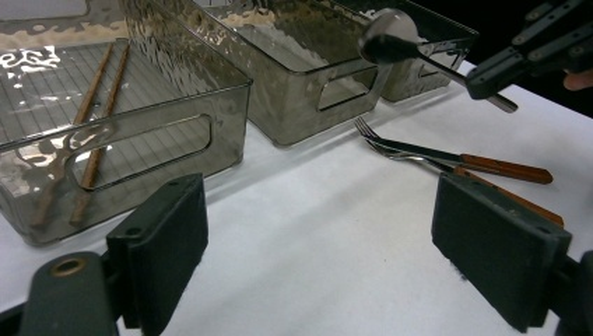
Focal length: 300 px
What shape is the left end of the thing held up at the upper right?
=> Rounded, like a small bowl
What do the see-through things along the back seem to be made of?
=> Grey-tinted clear plastic
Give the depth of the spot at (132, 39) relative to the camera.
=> 36.2 cm
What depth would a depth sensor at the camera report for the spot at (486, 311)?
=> 19.8 cm
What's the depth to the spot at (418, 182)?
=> 28.0 cm
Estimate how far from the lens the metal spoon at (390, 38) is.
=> 24.5 cm
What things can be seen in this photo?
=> There are clear grey bins, a pair of brown chopsticks, a spoon, cutlery with brown handles including a fork, and dark gripper parts on and above a white surface.
